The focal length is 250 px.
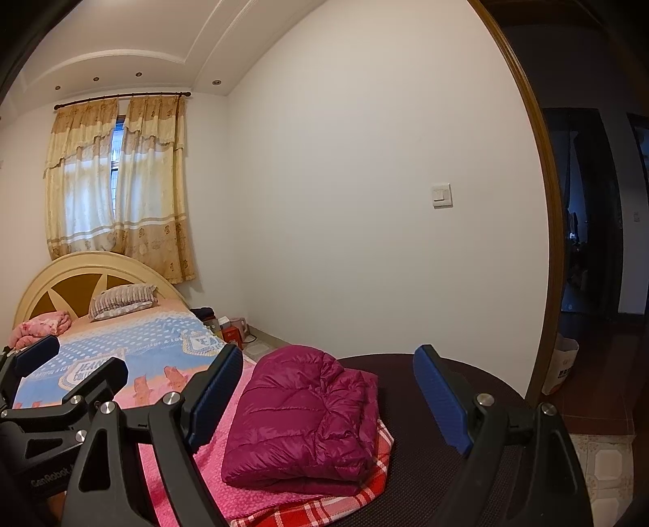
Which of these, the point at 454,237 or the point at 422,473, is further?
the point at 454,237

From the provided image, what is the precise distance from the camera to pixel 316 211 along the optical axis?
1.479 meters

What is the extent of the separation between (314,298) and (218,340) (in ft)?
2.592

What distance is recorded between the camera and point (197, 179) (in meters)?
2.093

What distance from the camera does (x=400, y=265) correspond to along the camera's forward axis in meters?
1.143

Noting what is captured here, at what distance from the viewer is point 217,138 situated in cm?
216.1

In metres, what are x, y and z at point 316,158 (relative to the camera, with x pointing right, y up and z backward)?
(-0.061, 0.737, -1.394)

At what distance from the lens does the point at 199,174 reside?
6.875 feet

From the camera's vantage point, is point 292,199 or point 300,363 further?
point 292,199

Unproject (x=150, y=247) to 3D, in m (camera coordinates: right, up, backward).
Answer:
(-1.576, 0.286, -1.812)

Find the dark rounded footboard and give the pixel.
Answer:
[446, 365]

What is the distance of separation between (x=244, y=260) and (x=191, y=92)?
2.055 m

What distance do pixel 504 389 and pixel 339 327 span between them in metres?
1.164

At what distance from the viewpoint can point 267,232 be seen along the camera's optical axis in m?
1.889

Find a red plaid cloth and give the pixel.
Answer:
(325,515)

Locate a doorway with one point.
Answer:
(588,243)

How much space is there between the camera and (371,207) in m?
1.199

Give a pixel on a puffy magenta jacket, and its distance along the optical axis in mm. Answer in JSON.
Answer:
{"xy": [304, 422], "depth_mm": 336}

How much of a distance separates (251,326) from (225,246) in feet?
2.771

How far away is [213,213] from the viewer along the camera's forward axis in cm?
224.0

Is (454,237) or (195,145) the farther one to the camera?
(195,145)
